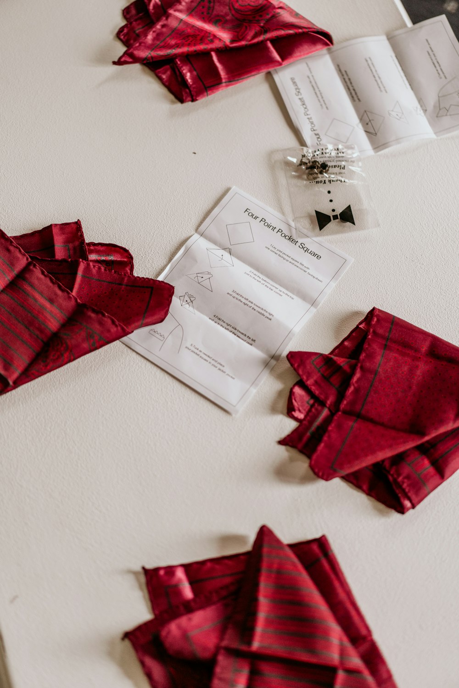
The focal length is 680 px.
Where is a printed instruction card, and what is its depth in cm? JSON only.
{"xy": [238, 298], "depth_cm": 70.0}
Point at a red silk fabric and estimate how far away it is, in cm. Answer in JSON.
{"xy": [257, 623], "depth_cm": 57.1}
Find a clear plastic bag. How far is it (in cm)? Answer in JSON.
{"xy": [328, 190], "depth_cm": 73.7}
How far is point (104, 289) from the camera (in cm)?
66.0
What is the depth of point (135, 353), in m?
0.68
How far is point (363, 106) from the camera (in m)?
0.78
